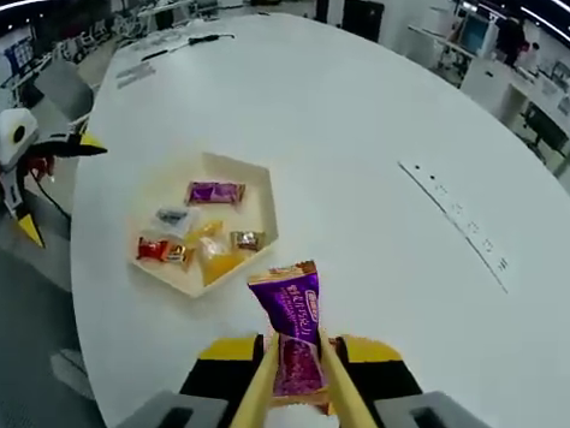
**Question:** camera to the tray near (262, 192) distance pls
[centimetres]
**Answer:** 35 centimetres

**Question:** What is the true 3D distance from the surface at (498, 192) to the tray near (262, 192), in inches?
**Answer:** 19 inches

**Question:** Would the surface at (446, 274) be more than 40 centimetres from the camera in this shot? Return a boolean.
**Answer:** false

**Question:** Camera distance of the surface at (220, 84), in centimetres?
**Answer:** 59 centimetres

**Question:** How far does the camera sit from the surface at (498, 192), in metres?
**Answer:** 0.39 metres

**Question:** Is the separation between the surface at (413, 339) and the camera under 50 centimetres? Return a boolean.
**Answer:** true

